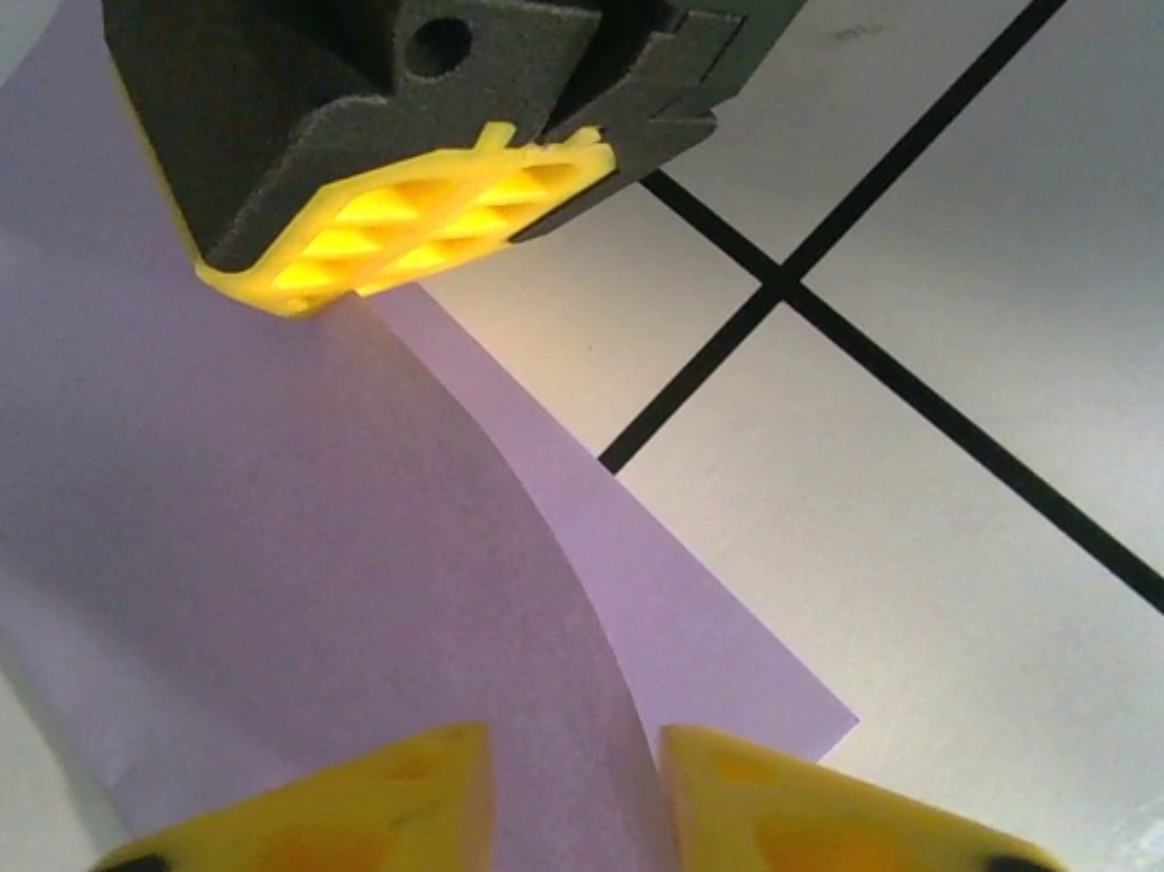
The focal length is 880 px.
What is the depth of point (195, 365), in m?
0.159
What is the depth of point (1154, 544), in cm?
11.9
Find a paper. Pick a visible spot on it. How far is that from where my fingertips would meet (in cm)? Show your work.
Where the fingertips would meet: pixel (572, 766), depth ≈ 9.4 cm
Paper: pixel (246, 541), depth ≈ 15.1 cm
Ahead = object depth - fingertip depth = 15.1 - 9.4 = 5.7 cm
Right of the fingertips ≈ -5.6 cm
Down from the fingertips ≈ -1.8 cm
Distance = √(ahead² + right² + down²) = √(5.7² + (-5.6)² + (-1.8)²) = 8.2 cm
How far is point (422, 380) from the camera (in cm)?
14.8
